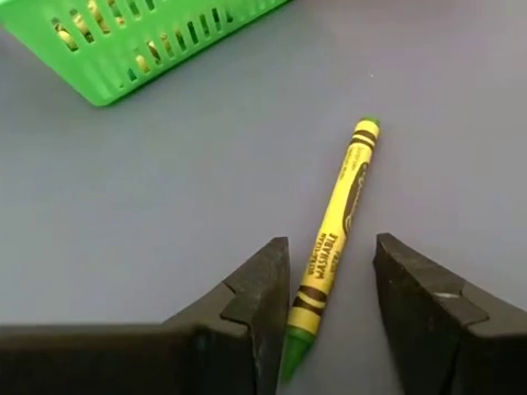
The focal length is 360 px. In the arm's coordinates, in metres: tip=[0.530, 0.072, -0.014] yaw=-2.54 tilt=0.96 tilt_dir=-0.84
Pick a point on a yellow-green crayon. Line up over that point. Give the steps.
Yellow-green crayon: at (335, 229)
Spot straight below the gripper: (333, 256)
Offset right in the picture ≈ 0.002 m
Offset up in the picture ≈ 0.001 m
Picture right, in the arm's axes = (cos(yaw), sin(yaw)) = (cos(-2.54), sin(-2.54)) = (-0.824, -0.566)
Picture up, in the arm's axes = (-sin(yaw), cos(yaw)) = (0.566, -0.824)
Move = offset right * picture right + offset up * picture up = 0.002 * (-0.824, -0.566) + 0.001 * (0.566, -0.824) = (-0.001, -0.002) m
Target = tip + move = (0.530, 0.072) + (-0.001, -0.002) = (0.529, 0.070) m
Length of the move = sqrt((-0.001)^2 + (-0.002)^2) = 0.002 m
Lined up already (within 0.02 m)? 0.002 < 0.02, so yes
